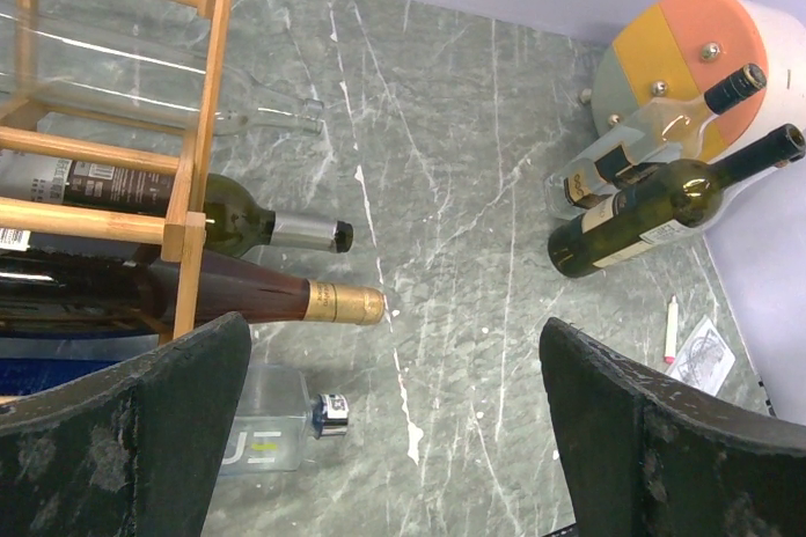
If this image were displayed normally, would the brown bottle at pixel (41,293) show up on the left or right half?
Left.

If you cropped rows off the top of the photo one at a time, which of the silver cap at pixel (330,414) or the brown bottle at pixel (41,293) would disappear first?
The brown bottle.

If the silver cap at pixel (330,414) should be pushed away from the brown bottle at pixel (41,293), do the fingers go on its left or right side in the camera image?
Left.

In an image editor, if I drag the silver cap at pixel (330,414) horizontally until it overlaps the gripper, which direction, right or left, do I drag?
Right.

